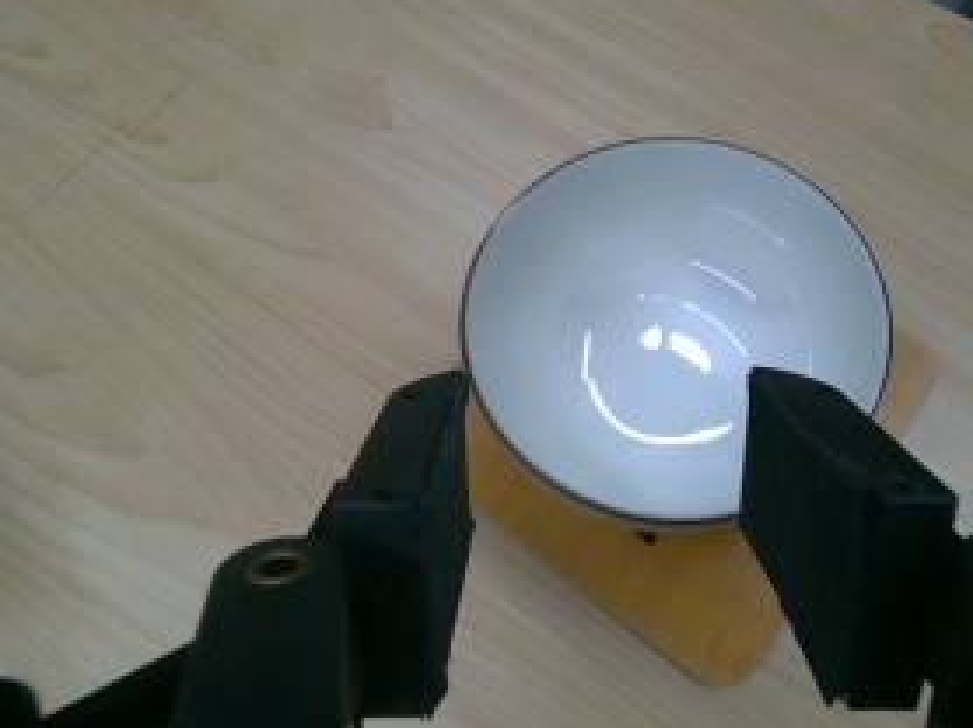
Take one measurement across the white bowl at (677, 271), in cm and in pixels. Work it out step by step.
True size ≈ 11.0 cm
Edge pixels: (509, 447), (827, 200)
Apparent size = √((827 − 509)² + (447 − 200)²) = 403 px
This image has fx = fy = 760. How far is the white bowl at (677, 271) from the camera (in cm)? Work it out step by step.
Depth = focal length × true size / apparent size = 760 × 11.0 / 403 = 20.7 cm
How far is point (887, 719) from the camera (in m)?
0.232
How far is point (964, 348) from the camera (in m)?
0.272
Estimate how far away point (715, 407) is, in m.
0.212
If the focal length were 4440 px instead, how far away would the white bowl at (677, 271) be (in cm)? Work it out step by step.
Depth = focal length × true size / apparent size = 4440 × 11.0 / 403 = 121.2 cm
